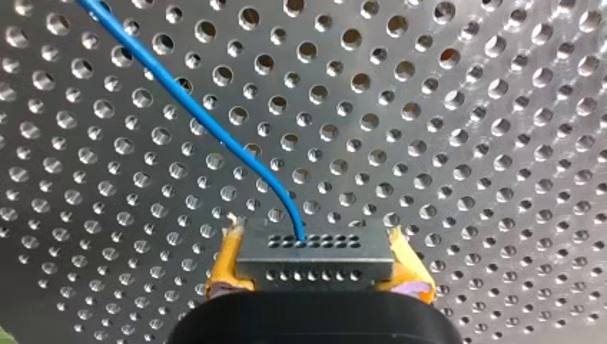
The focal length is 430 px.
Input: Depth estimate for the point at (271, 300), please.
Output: 0.084 metres
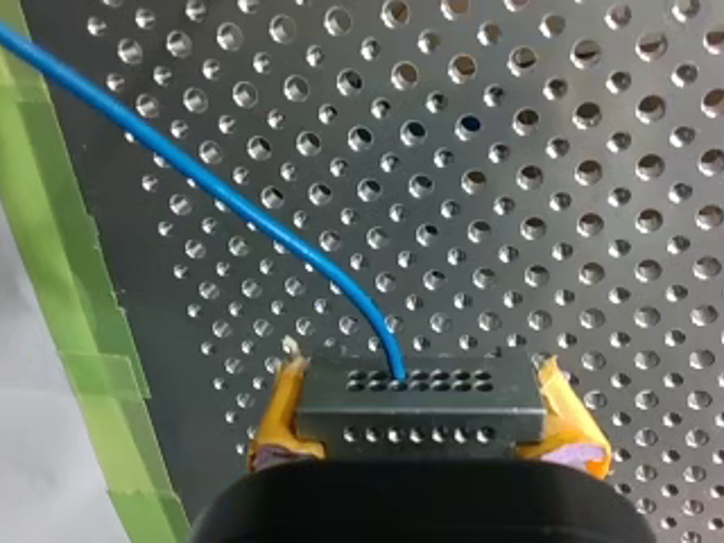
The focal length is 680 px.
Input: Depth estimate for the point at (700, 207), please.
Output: 0.232 metres
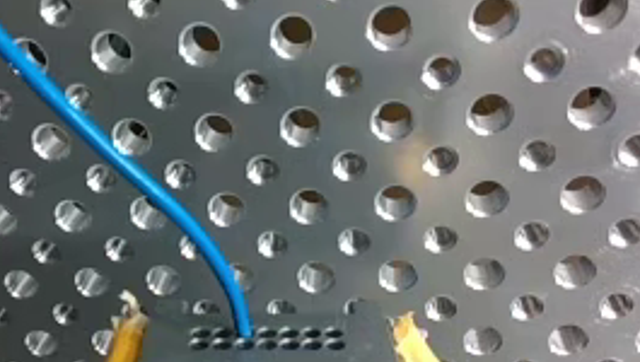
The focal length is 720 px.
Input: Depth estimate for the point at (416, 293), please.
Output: 0.181 metres
